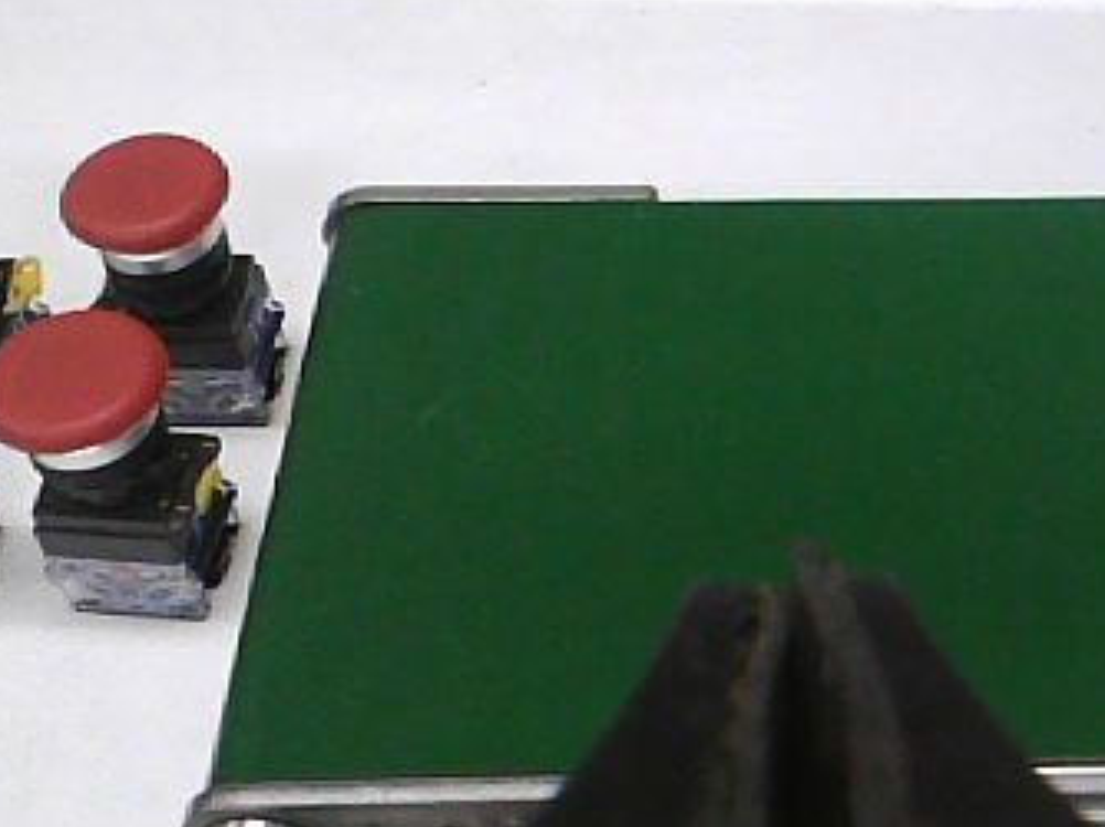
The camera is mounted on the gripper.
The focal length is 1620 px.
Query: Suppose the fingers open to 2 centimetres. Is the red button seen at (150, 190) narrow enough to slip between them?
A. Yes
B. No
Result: B
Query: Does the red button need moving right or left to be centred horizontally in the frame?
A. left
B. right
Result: B
